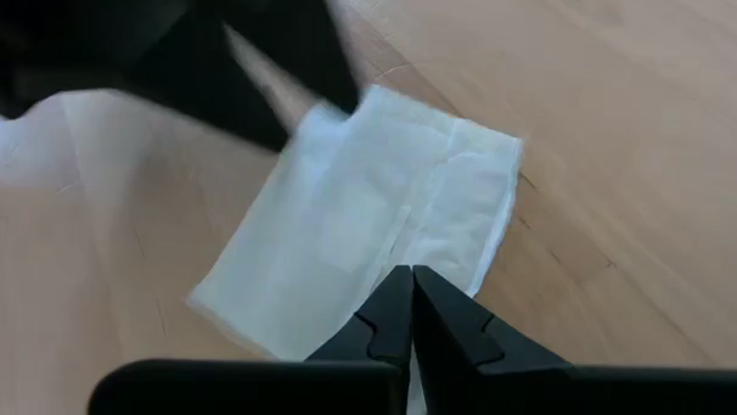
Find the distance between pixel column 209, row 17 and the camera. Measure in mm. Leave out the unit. 118
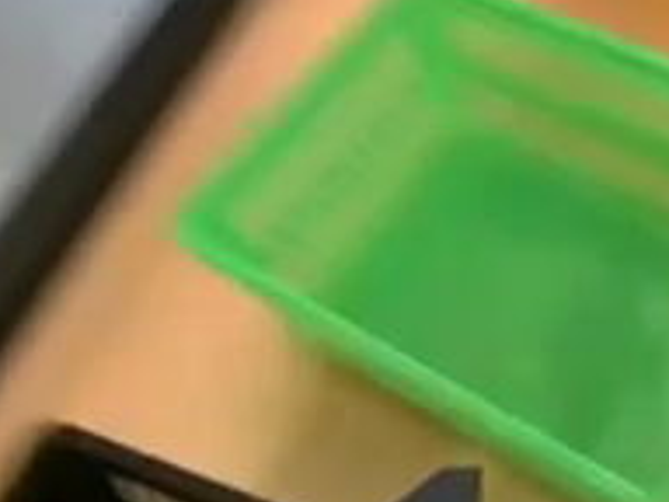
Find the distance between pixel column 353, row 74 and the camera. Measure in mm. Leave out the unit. 331
